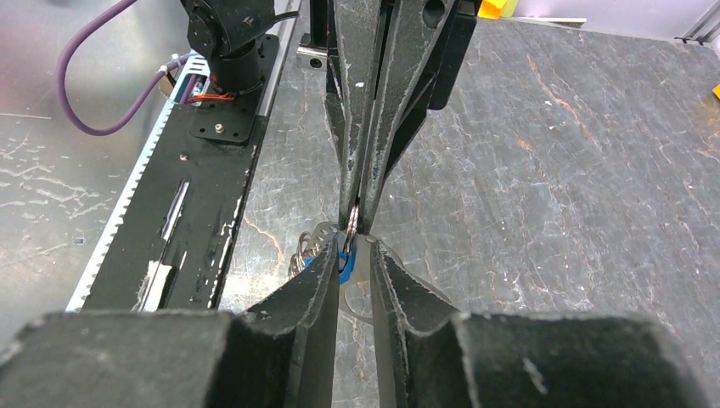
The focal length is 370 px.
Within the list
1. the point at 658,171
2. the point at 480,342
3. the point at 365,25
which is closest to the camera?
the point at 480,342

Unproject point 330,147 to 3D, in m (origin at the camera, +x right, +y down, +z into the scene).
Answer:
(-0.034, -0.071, 0.451)

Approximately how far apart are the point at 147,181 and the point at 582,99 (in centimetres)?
58.8

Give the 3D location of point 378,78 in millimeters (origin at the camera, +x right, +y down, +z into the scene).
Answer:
(7, -46, 134)

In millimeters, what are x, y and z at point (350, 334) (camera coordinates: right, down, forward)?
(-8, 122, 346)

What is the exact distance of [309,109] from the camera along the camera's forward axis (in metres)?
0.477

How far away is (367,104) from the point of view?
0.435 ft

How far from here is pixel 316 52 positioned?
0.600 feet

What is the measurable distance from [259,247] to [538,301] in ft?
0.964

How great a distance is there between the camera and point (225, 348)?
34 mm

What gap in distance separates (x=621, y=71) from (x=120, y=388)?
72.7 cm

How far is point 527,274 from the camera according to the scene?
390mm

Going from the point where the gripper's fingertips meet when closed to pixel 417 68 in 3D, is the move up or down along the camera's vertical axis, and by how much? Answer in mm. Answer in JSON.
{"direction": "up", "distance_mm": 65}

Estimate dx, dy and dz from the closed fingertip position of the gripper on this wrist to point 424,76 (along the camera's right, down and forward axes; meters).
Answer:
(0.031, -0.073, 0.012)

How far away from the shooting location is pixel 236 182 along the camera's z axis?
41.5cm

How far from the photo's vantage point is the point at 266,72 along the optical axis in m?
0.491

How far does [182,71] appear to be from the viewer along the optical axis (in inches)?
19.48

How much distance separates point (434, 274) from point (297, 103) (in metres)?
0.278

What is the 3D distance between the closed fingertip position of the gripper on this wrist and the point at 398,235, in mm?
256

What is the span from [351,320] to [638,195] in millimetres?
392

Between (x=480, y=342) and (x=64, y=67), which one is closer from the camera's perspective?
(x=480, y=342)

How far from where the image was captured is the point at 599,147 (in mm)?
487

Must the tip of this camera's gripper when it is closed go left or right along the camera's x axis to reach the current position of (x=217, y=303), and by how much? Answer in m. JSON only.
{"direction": "left", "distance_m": 0.133}

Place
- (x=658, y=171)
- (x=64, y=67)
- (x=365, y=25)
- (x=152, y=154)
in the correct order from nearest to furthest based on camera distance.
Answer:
(x=365, y=25) → (x=64, y=67) → (x=152, y=154) → (x=658, y=171)

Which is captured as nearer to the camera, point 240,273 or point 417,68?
point 417,68

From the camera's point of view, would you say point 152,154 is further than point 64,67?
Yes

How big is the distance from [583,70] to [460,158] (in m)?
0.287
